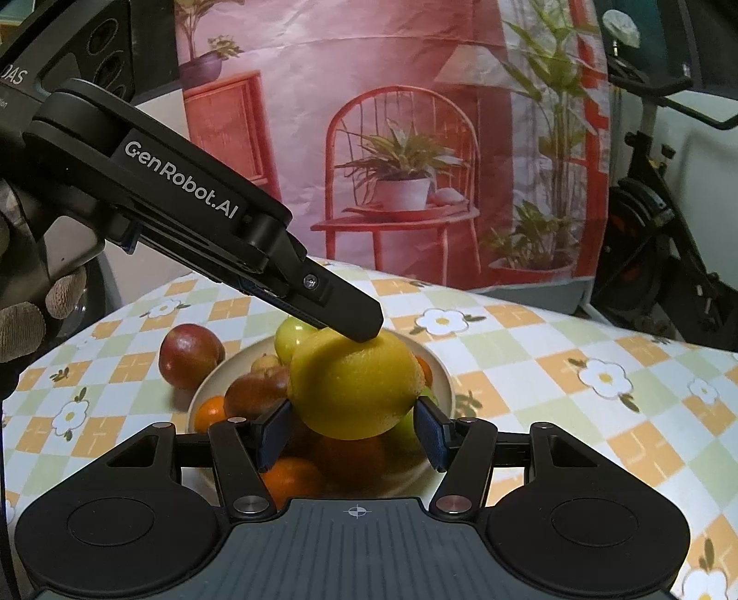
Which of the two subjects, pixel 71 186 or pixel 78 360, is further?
pixel 78 360

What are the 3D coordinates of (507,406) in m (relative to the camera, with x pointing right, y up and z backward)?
(0.121, -0.065, -0.245)

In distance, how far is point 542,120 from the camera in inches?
29.64

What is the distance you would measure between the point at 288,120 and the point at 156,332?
0.611 metres

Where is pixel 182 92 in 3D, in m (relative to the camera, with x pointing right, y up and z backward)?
(-0.433, 0.588, -0.652)

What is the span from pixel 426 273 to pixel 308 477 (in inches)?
34.10

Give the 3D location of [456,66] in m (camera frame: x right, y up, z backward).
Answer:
(0.268, 0.662, -0.677)

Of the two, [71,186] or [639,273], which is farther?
[639,273]

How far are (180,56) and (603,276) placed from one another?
1533mm

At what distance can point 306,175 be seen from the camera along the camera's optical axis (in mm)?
811

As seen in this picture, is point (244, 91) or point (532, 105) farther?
point (532, 105)

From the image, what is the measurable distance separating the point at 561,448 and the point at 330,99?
2.856 feet

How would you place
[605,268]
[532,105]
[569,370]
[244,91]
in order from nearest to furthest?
[569,370] → [244,91] → [532,105] → [605,268]

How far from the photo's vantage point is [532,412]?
23.4cm

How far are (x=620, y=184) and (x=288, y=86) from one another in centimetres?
110.5

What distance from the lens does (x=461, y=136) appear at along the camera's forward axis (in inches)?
30.81

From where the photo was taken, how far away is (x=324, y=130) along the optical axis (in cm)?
75.5

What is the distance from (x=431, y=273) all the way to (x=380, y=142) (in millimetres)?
399

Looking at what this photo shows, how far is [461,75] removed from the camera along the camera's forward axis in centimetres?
69.1

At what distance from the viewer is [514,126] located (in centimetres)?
76.6

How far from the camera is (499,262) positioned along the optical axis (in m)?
0.979

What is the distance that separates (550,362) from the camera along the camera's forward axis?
0.280 metres

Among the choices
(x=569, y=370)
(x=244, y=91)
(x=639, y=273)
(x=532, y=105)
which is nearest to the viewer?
(x=569, y=370)
